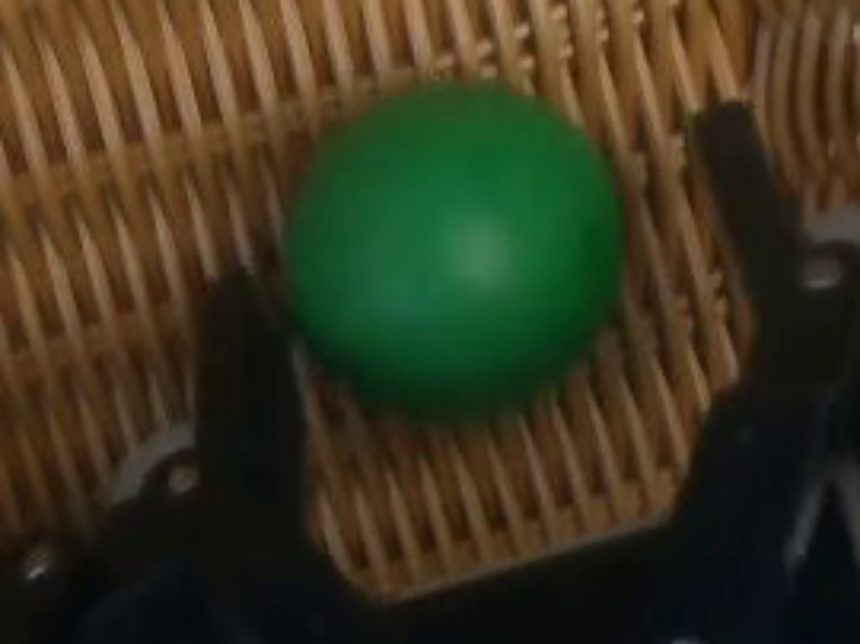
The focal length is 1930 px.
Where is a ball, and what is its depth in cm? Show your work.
Position in the image: (453, 253)
Endpoints: (281, 251), (622, 251)
Size in pixels = 622 − 281 = 341 px
Physical size ≈ 4.4 cm
Depth = focal length × physical size ÷ size in pixels = 1930 × 4.4 ÷ 341 = 24.9 cm
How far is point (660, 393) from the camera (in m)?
0.30
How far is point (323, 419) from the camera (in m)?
0.29
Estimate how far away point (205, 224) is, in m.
0.28
